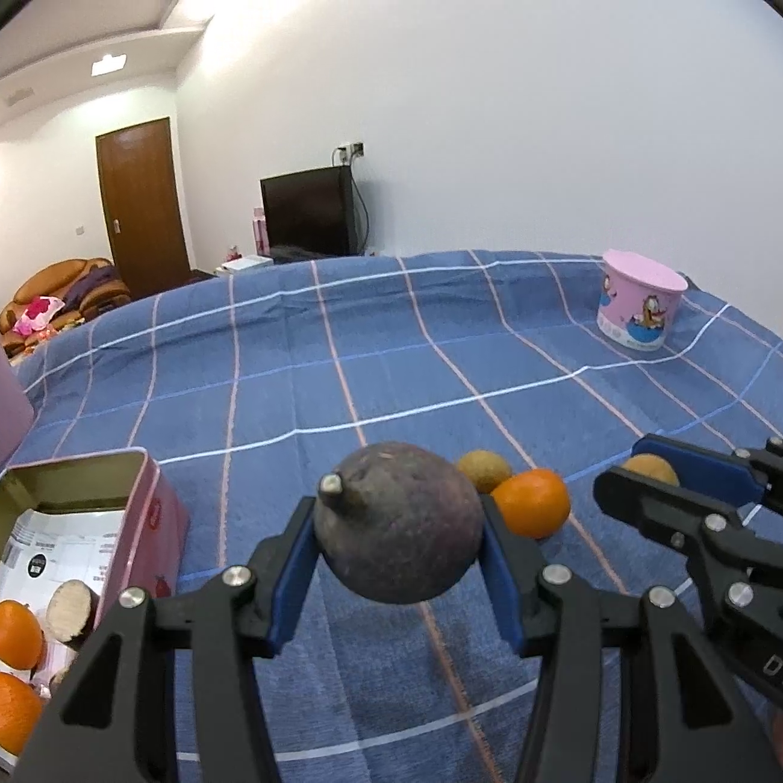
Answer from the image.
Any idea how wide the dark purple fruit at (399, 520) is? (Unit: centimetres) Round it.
5

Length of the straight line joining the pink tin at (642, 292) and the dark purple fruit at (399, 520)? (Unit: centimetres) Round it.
35

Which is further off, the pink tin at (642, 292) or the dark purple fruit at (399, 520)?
pink tin

